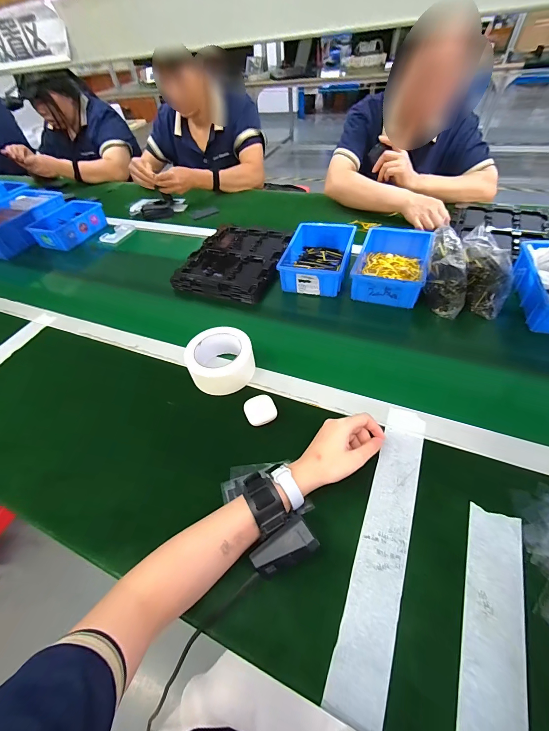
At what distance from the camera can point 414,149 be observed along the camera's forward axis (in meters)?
0.961

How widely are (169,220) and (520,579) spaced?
1190 mm

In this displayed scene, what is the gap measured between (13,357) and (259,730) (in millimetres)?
749

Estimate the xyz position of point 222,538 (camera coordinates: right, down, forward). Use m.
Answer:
(-0.057, 0.186, 0.311)

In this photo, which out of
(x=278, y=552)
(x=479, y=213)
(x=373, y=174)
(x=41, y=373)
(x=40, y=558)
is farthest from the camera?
(x=40, y=558)

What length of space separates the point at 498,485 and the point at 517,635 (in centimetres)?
14.8

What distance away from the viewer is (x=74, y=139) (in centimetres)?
136.6

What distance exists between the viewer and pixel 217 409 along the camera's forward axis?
484 mm

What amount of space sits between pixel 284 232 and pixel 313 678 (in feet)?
2.763

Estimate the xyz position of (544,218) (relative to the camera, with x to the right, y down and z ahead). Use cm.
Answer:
(66.3, -36.1, 76.4)

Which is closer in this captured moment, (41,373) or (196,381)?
(196,381)

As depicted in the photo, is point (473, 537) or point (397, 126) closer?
point (473, 537)

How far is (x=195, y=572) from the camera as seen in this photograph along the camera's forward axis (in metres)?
0.293

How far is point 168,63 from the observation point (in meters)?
0.945

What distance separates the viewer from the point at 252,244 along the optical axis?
0.788 metres

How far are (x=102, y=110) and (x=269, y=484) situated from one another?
1.742 metres

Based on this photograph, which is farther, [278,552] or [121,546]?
[121,546]

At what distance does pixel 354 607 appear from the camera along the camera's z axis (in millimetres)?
305

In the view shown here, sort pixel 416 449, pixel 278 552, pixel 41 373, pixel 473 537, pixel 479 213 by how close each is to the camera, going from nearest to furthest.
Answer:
pixel 278 552 → pixel 473 537 → pixel 416 449 → pixel 41 373 → pixel 479 213

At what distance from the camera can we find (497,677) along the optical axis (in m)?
0.269

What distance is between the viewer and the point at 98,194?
1243 millimetres

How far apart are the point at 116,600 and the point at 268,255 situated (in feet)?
2.279

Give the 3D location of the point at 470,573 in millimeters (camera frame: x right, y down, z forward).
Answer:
(210, 225, 318)
